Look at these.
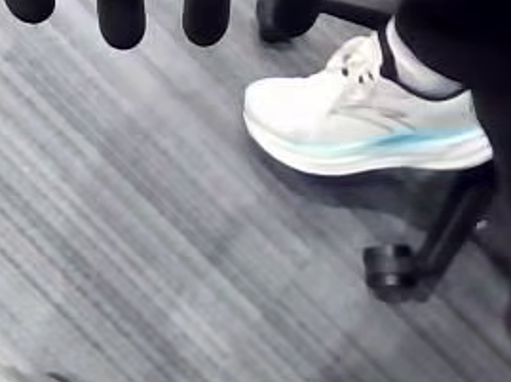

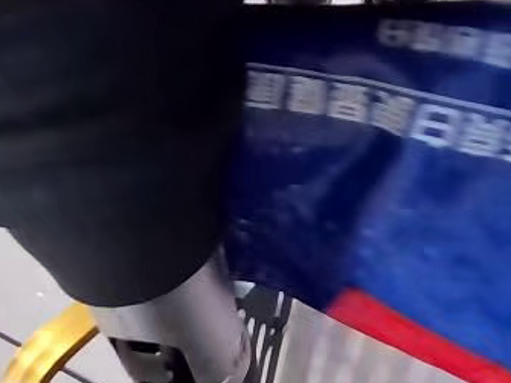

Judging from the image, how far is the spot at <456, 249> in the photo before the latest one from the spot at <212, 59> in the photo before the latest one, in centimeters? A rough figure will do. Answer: 36
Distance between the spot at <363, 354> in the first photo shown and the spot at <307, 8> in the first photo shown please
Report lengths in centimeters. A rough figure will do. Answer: 57
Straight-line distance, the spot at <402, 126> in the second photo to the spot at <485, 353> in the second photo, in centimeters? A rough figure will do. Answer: 4
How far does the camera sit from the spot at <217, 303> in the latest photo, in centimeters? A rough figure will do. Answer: 8
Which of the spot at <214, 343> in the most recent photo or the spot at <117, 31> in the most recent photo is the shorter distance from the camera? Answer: spot at <117, 31> in the most recent photo
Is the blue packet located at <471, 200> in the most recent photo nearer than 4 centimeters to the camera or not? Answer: No
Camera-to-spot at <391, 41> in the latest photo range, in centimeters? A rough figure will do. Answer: 7
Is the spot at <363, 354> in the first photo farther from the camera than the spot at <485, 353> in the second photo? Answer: Yes
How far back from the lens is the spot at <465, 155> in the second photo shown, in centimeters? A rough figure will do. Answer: 7
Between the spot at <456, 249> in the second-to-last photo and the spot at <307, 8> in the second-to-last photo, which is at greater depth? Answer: spot at <456, 249> in the second-to-last photo
